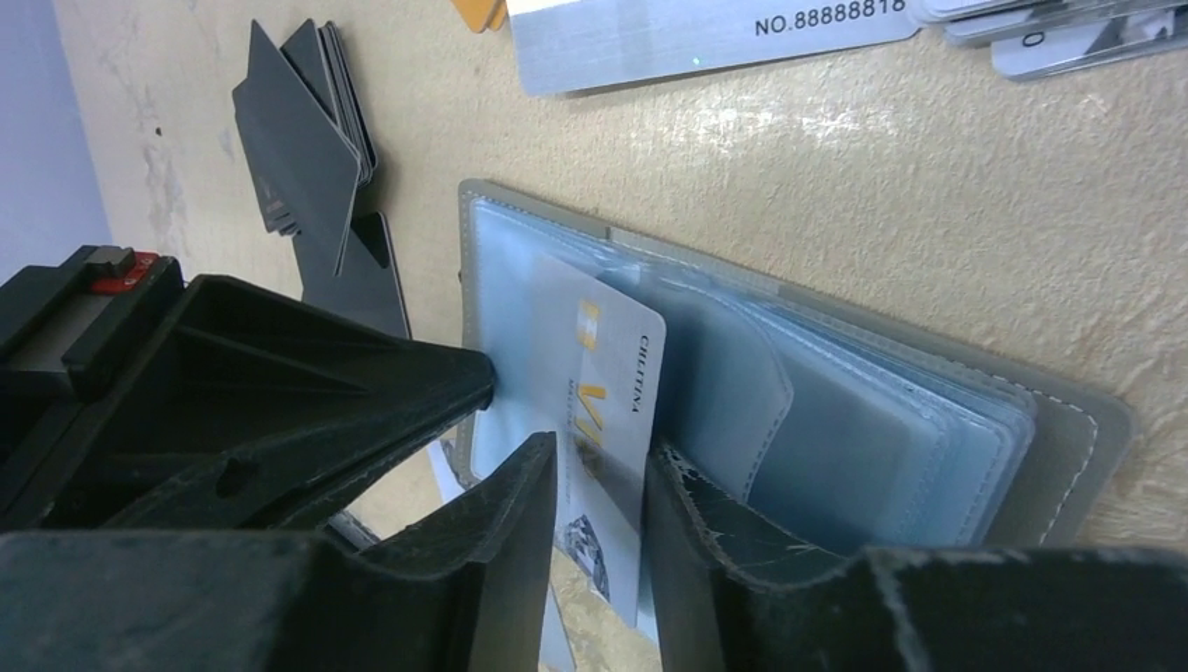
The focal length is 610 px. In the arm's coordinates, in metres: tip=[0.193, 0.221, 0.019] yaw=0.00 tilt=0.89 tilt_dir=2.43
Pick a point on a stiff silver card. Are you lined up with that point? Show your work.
Stiff silver card: pixel (617, 350)
Going straight down, the gripper lands at: (597, 452)
Offset right in the image ≈ 0.008 m
Offset up in the image ≈ 0.028 m
Image right, in the arm's axes = (cos(yaw), sin(yaw)) = (cos(0.00), sin(0.00)) = (1.000, 0.000)
Image up, in the arm's axes = (-sin(yaw), cos(yaw)) = (0.000, 1.000)
Move = offset right × image right + offset up × image up = 0.008 × (1.000, 0.000) + 0.028 × (0.000, 1.000) = (0.008, 0.028) m
New position = tip + move = (0.193, 0.221) + (0.008, 0.028) = (0.201, 0.249) m
Length of the move = √(0.008² + 0.028²) = 0.029 m
Lined up (within 0.02 m)? 0.029 ≥ 0.02, so no
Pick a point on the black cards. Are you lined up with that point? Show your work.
Black cards: pixel (301, 140)
Going straight down, the gripper lands at: (597, 452)
Offset right in the image ≈ -0.146 m
Offset up in the image ≈ 0.077 m
Image right, in the arm's axes = (cos(yaw), sin(yaw)) = (cos(0.00), sin(0.00)) = (1.000, 0.000)
Image up, in the arm's axes = (-sin(yaw), cos(yaw)) = (0.000, 1.000)
Move = offset right × image right + offset up × image up = -0.146 × (1.000, 0.000) + 0.077 × (0.000, 1.000) = (-0.146, 0.077) m
New position = tip + move = (0.193, 0.221) + (-0.146, 0.077) = (0.047, 0.298) m
Length of the move = √((-0.146)² + 0.077²) = 0.165 m
Lined up (within 0.02 m)? 0.165 ≥ 0.02, so no
